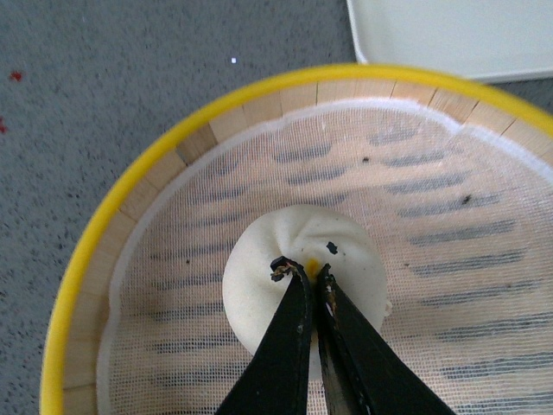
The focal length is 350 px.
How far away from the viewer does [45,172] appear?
0.22 meters

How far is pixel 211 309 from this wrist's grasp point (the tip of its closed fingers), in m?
0.07

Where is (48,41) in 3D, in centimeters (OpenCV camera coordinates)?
(-17.4, -13.1, 26.2)

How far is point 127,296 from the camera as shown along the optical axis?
0.474 ft

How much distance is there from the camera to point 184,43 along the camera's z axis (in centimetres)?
24.4

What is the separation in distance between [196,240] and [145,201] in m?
0.03

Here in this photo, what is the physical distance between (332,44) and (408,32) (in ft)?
0.17

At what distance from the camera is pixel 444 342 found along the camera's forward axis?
13.8 cm

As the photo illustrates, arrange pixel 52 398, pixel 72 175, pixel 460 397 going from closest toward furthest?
pixel 52 398 → pixel 460 397 → pixel 72 175

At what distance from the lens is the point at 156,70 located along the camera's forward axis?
23.7 cm

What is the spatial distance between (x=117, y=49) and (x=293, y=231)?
22.7cm

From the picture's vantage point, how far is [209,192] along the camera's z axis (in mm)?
167

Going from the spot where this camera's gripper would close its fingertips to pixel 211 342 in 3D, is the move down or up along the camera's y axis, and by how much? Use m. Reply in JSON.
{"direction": "down", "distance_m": 0.033}

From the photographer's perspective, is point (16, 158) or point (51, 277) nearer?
point (51, 277)

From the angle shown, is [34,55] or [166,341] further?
[34,55]

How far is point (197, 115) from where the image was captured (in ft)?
0.47

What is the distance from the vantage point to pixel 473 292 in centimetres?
14.4

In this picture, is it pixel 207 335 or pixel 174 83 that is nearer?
pixel 207 335

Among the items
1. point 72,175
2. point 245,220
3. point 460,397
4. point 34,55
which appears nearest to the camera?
point 460,397

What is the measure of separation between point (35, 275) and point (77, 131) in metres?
0.10

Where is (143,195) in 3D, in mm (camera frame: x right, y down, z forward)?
(-56, -7, 145)

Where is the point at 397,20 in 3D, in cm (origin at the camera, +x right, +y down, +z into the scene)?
(8.4, -13.3, 23.6)

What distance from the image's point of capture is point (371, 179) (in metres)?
0.17

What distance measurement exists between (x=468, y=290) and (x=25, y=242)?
237mm

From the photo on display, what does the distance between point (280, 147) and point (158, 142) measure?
5.8cm

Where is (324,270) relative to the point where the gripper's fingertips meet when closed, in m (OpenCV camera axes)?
(0.004, -0.006, -0.011)

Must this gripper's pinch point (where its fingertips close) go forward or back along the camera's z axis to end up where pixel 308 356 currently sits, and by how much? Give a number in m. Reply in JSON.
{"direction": "back", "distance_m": 0.035}
